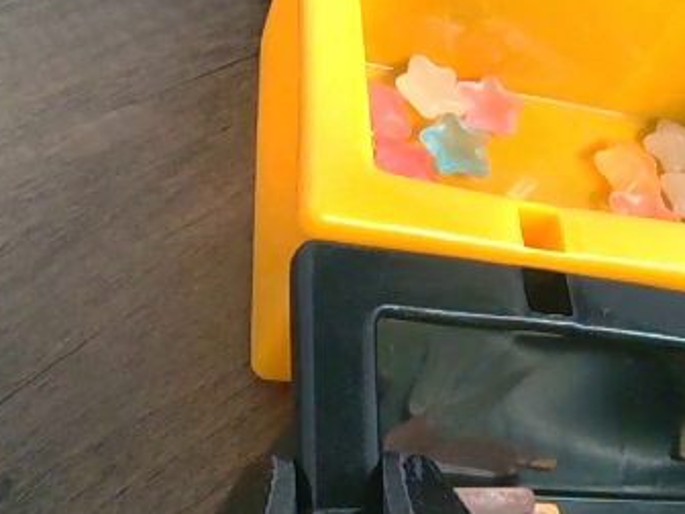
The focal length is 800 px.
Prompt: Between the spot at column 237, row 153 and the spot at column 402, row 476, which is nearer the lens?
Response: The spot at column 402, row 476.

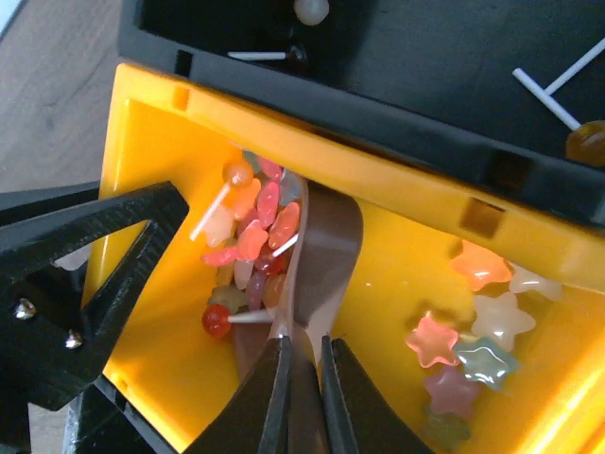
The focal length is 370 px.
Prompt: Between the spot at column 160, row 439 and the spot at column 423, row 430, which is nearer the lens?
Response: The spot at column 160, row 439.

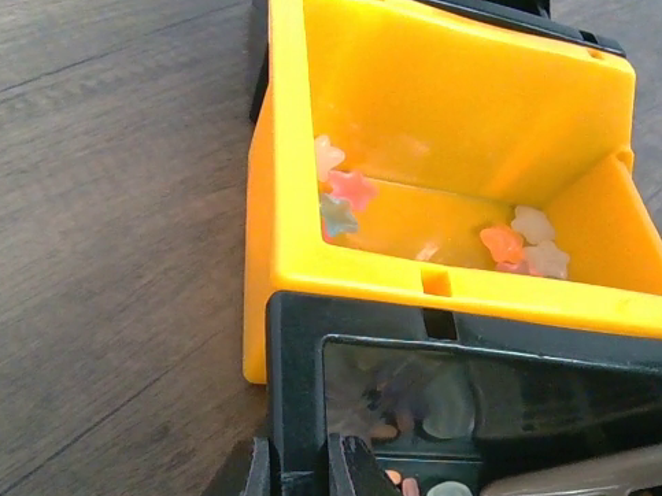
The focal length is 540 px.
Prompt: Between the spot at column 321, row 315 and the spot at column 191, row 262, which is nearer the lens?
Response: The spot at column 321, row 315.

